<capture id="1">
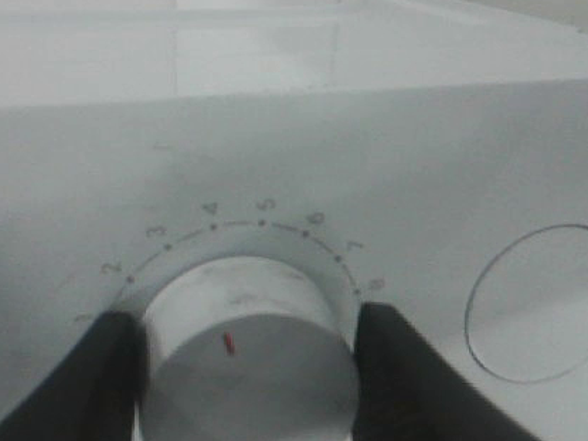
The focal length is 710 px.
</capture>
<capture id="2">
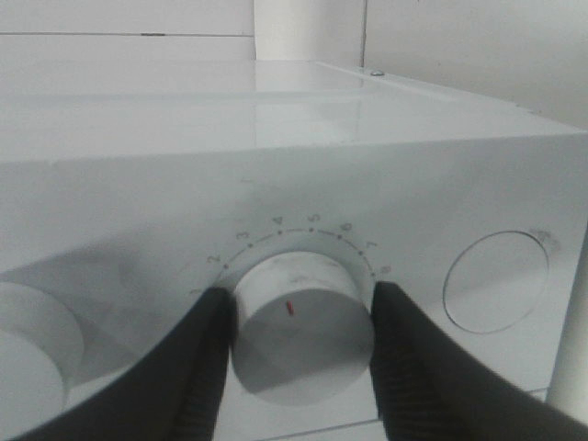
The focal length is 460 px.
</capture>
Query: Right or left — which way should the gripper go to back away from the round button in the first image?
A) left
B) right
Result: A)
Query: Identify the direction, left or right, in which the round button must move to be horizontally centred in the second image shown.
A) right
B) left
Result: B)
